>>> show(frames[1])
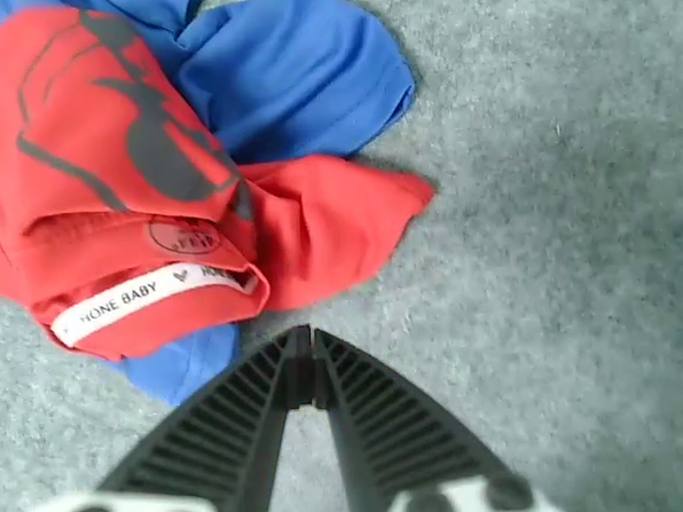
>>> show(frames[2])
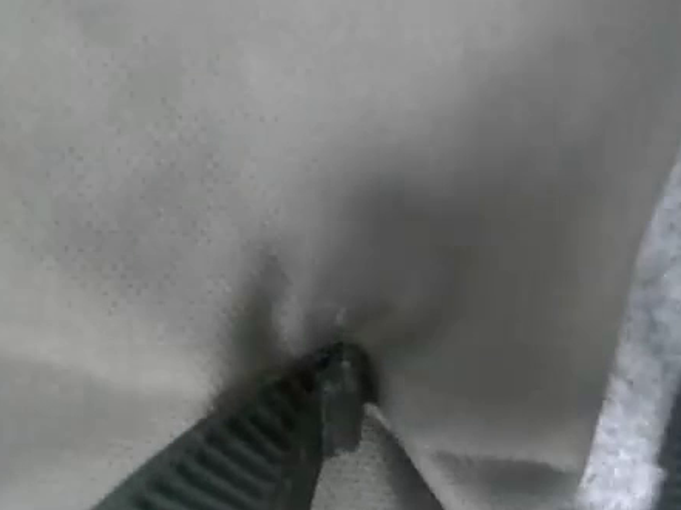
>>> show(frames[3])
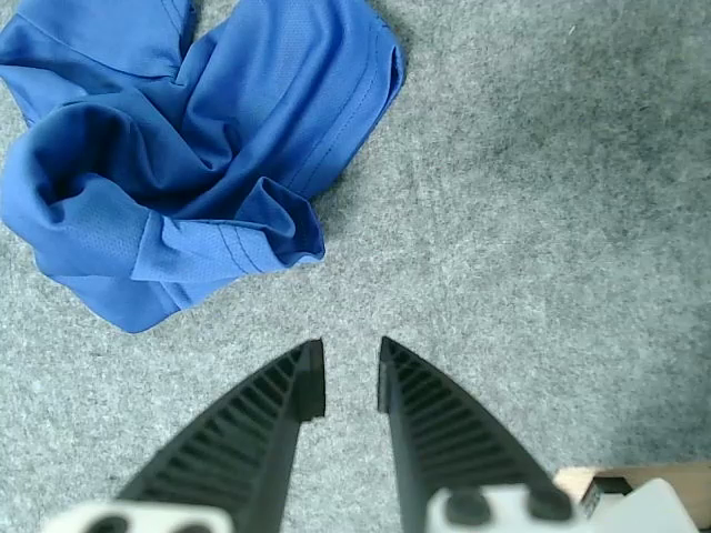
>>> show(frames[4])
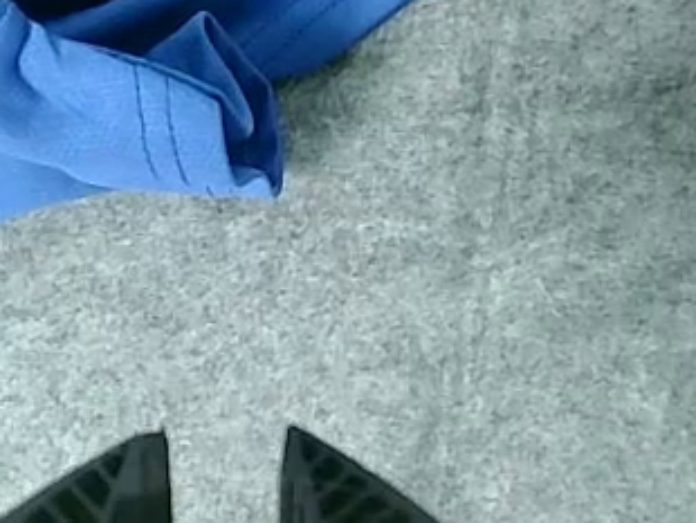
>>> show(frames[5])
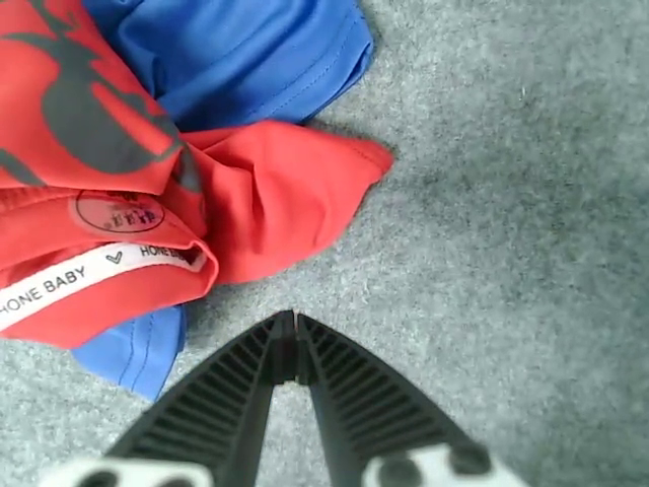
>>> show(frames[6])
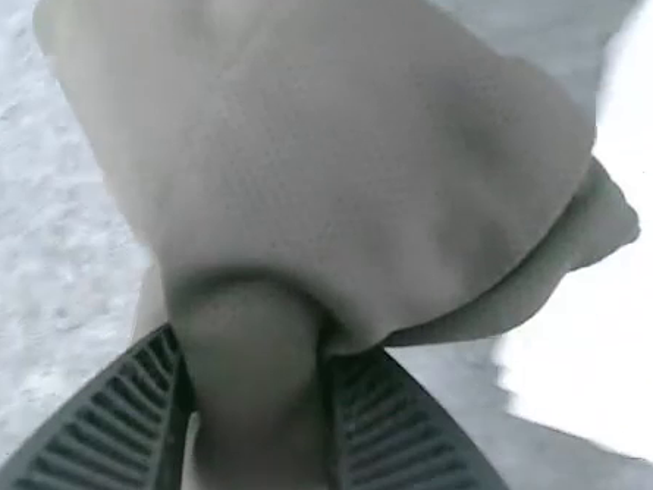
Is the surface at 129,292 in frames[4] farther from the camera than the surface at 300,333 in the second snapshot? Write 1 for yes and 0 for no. 1
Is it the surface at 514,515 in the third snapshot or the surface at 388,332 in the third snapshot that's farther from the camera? The surface at 388,332 in the third snapshot
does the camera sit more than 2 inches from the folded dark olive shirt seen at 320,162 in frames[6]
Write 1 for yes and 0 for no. 1
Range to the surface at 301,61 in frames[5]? About 8.1 inches
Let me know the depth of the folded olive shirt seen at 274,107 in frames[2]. About 4.6 inches
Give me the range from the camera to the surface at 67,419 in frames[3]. About 13.0 inches
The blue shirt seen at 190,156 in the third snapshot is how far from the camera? About 9.7 inches
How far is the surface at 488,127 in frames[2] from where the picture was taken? About 4.4 inches
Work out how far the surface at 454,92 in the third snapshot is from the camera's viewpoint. About 9.3 inches
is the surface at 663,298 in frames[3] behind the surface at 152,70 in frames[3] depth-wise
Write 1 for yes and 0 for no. 0
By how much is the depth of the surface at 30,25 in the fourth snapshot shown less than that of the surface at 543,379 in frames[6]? 2.7 inches
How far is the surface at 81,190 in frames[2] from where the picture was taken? About 4.9 inches
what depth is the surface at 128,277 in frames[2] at About 5.0 inches
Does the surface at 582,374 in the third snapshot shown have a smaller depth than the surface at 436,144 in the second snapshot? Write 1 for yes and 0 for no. 0
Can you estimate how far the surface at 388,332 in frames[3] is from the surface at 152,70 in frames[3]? About 7.5 inches
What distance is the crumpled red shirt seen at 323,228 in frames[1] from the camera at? About 9.3 inches
